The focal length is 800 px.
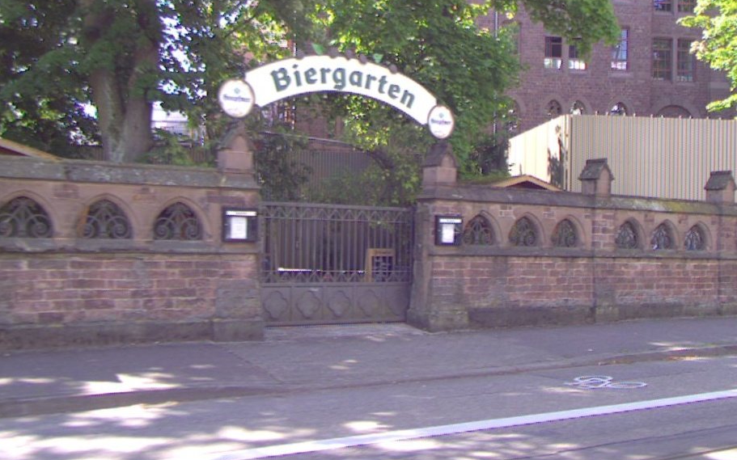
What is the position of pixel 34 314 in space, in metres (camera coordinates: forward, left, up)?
(9.70, 4.08, -0.99)

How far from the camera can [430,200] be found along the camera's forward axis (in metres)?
12.7

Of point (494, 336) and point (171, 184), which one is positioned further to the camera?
point (494, 336)

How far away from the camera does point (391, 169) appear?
13.7m

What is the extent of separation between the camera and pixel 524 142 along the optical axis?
75.6 feet

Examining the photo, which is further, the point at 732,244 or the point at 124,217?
the point at 732,244

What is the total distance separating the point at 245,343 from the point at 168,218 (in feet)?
7.77

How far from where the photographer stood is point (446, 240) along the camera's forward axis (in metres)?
12.8

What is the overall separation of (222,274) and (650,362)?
18.8 ft

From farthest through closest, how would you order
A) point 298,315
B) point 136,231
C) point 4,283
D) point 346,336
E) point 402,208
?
point 402,208 > point 298,315 > point 346,336 > point 136,231 > point 4,283

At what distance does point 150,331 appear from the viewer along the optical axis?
10.4m

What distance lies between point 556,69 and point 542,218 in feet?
93.1

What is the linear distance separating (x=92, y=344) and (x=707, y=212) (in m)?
12.2

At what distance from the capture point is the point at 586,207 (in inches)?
570

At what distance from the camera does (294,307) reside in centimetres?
1214

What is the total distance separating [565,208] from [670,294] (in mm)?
3206

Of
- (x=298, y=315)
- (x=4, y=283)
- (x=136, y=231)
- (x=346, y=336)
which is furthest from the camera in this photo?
(x=298, y=315)

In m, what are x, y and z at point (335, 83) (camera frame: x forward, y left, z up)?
(11.98, 0.50, 2.12)

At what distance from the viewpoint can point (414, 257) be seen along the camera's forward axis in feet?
42.0

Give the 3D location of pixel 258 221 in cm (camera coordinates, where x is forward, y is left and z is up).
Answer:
(1150, 159, 12)

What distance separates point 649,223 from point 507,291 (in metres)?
3.81

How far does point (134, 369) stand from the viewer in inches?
335

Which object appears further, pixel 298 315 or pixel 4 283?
pixel 298 315
